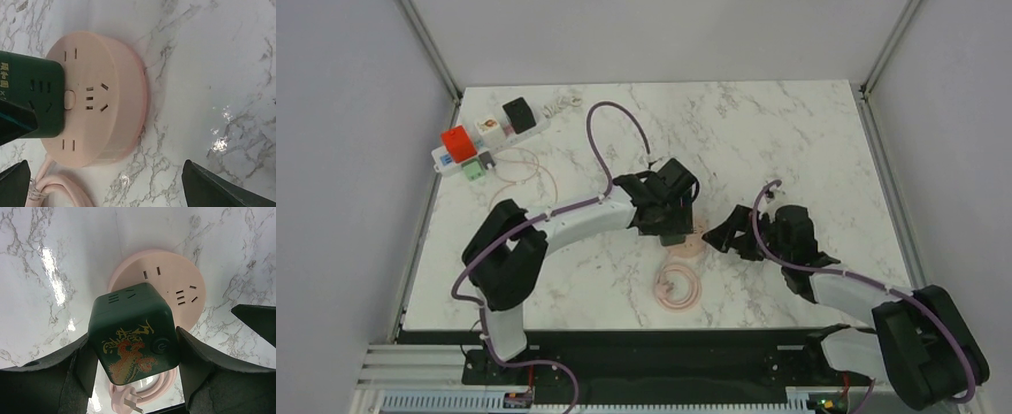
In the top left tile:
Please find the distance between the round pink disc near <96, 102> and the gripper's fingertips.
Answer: Around 0.055 m, I'd say.
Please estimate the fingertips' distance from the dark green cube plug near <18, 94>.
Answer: 0.080 m from the fingertips.
